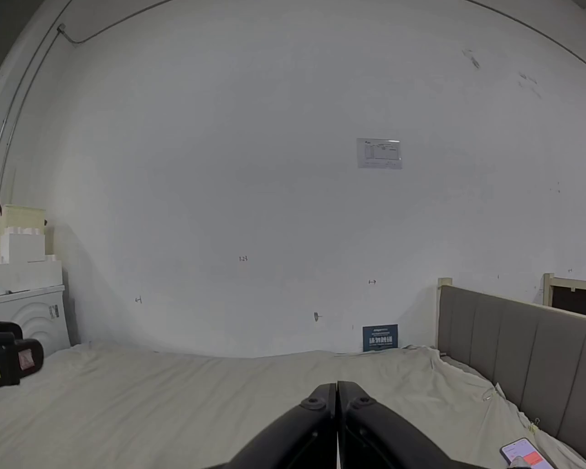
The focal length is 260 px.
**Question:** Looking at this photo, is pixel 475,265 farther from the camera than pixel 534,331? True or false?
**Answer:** true

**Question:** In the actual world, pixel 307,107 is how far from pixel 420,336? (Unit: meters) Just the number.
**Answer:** 1.3

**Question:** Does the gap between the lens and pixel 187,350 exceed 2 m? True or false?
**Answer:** false

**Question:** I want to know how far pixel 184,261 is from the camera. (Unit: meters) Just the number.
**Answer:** 1.3

